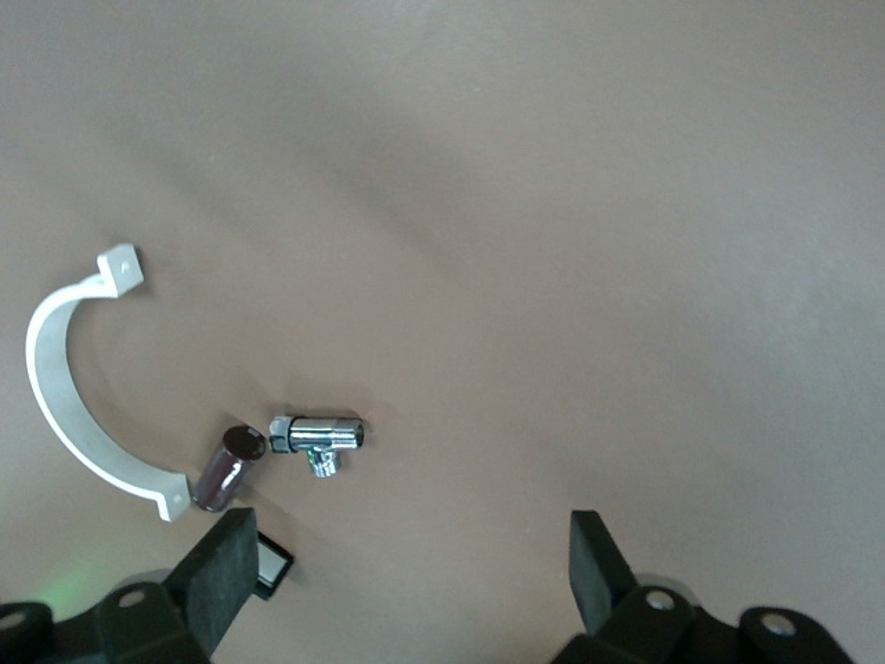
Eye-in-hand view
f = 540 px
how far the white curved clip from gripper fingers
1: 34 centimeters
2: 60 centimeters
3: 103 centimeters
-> 1: 34 centimeters
